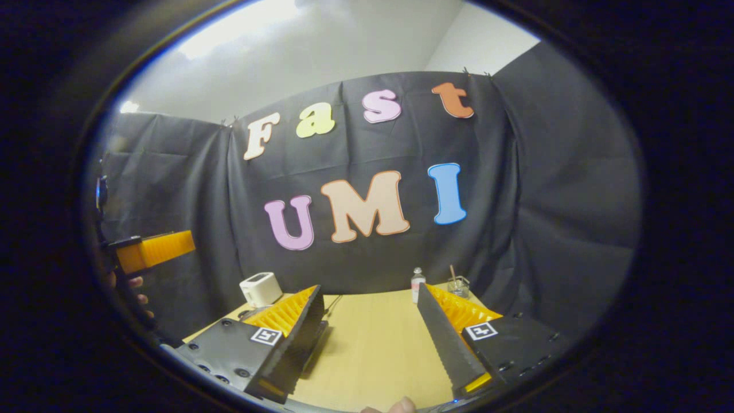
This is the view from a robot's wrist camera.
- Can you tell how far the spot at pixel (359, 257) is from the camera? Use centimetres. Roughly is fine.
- Roughly 88 cm from the viewpoint.
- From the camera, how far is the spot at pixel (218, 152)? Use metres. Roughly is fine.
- 0.83 m.
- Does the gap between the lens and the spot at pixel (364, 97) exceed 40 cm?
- Yes
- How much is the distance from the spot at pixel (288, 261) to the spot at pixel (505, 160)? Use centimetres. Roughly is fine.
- Best guess: 131 cm.
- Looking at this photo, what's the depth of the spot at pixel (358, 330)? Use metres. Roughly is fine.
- Maybe 0.55 m.
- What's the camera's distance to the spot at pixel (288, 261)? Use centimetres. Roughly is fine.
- It's roughly 88 cm from the lens.
